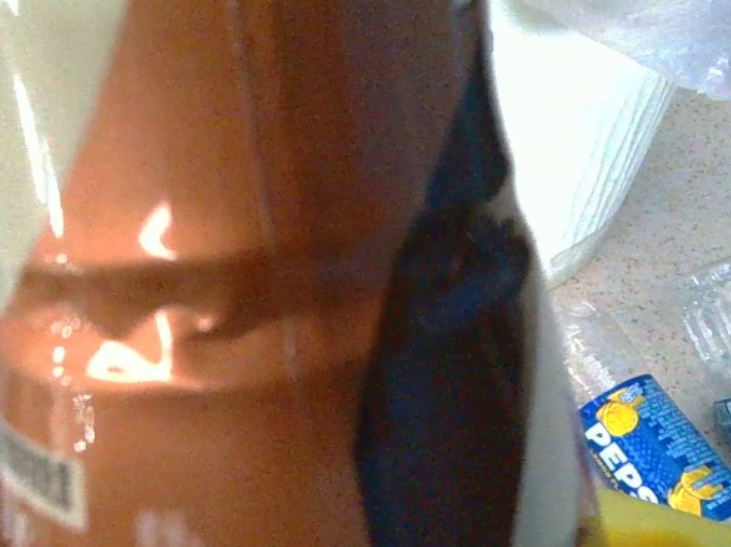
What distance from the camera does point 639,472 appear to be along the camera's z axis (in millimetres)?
298

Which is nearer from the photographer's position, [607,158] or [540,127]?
[540,127]

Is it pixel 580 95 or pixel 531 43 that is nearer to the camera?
pixel 531 43

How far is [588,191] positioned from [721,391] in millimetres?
145

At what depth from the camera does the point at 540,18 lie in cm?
21.3

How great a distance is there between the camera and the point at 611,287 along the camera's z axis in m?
0.419

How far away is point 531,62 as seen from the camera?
233 millimetres

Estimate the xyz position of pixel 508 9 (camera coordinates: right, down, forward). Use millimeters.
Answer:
(51, -94, 210)

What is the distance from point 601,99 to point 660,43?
48 mm

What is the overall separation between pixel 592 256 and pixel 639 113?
0.498 ft

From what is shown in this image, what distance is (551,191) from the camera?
1.030ft

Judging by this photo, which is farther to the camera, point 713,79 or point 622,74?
point 622,74

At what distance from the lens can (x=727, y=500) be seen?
0.925 ft

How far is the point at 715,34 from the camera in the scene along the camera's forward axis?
0.213 m

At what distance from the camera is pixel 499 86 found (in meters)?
0.242

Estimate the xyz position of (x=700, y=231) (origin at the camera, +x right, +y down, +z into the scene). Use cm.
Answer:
(24.5, -3.1, 43.5)

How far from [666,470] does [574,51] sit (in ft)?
0.678
